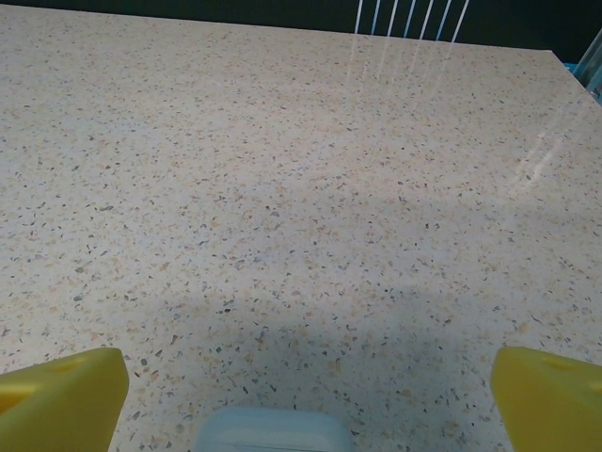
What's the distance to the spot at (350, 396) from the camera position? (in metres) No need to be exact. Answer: 0.16 metres.
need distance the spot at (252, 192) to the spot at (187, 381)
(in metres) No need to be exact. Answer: approx 0.12 metres
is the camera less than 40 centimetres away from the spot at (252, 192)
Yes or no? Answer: Yes.
